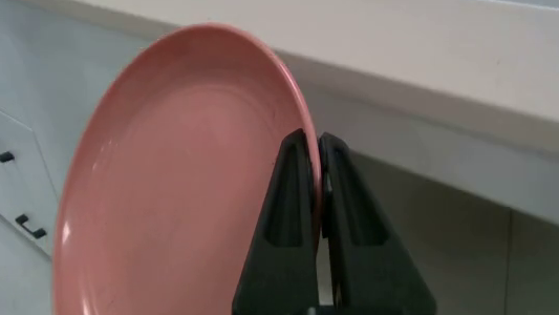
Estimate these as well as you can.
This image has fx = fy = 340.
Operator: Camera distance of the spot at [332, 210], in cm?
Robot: 9.2 cm.
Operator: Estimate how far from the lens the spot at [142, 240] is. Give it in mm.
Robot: 178 mm.
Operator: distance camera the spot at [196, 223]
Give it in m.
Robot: 0.163 m.
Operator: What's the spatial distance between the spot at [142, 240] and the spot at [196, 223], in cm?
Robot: 3.7 cm.
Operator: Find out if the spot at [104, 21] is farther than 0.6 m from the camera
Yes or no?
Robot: No.
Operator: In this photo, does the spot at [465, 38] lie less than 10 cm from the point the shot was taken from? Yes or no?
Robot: No.
